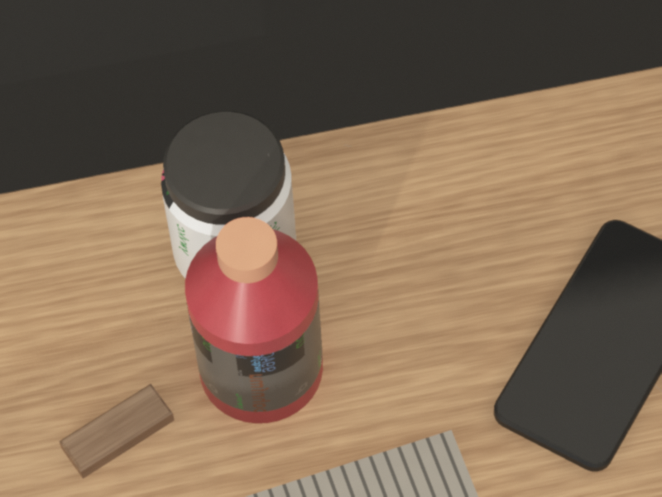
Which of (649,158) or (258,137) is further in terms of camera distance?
(649,158)

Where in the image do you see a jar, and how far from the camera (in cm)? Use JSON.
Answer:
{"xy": [223, 180], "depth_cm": 112.5}

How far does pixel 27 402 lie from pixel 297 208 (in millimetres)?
188

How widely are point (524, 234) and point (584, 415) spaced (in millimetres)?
119

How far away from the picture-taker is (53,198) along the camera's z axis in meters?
1.233

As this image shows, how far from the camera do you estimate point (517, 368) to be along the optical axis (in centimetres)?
116.5

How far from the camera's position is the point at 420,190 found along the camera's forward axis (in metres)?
1.230

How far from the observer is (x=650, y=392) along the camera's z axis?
1162 mm

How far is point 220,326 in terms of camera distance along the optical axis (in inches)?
42.44

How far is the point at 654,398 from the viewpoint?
1162 mm

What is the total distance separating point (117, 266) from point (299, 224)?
10.5cm

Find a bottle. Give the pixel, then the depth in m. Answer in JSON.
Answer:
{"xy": [255, 321], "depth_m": 1.073}

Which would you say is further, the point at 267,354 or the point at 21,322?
the point at 21,322

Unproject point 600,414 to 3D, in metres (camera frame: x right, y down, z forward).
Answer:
(0.143, 0.088, 1.150)

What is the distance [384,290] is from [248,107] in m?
0.254

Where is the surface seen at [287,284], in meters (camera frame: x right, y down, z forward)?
(-0.022, 0.018, 1.076)

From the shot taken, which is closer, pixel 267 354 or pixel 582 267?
pixel 267 354

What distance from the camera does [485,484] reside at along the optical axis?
1140mm

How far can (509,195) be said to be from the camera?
1227mm
